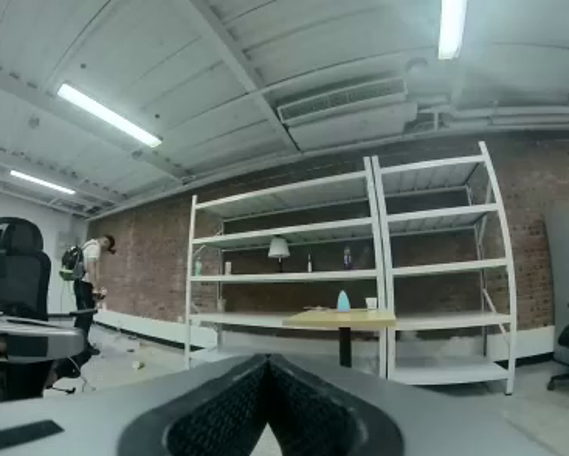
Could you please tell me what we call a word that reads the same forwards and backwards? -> A palindrome
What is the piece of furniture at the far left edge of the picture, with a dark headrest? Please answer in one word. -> Chair
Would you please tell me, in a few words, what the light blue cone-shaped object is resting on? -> A small wooden tabletop
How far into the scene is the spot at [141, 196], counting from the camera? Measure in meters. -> 4.17 m
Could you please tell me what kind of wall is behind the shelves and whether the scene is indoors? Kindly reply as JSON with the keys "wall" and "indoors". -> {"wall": "brick", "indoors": true}
